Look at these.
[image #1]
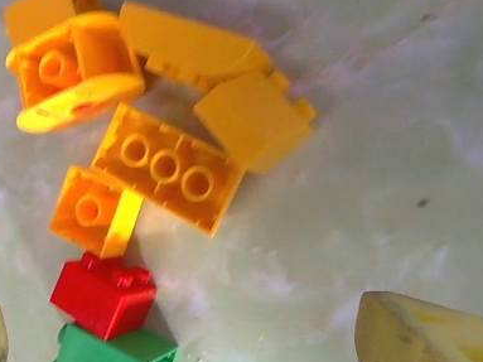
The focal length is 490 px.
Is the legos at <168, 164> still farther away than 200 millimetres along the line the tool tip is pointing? No
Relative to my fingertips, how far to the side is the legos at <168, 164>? From here, 3 millimetres to the left.
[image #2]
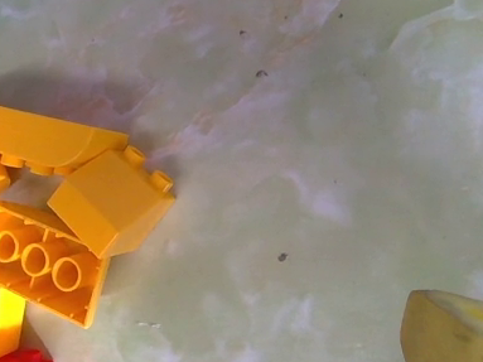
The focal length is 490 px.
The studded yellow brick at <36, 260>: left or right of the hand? Confirmed: left.
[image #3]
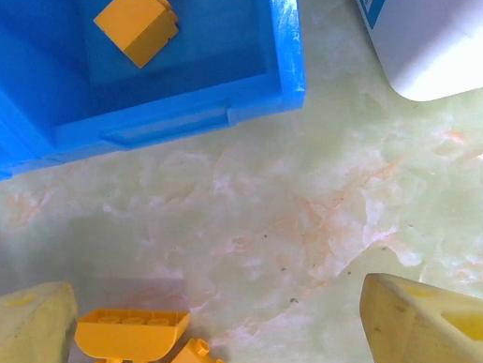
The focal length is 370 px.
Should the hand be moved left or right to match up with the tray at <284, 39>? Right, as far as I can tell.
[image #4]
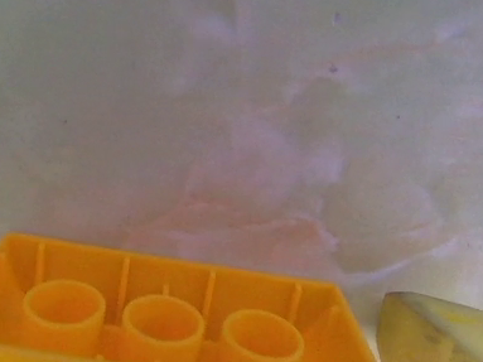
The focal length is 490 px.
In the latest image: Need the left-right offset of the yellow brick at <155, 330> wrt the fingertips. Something like 4 millimetres to the left.
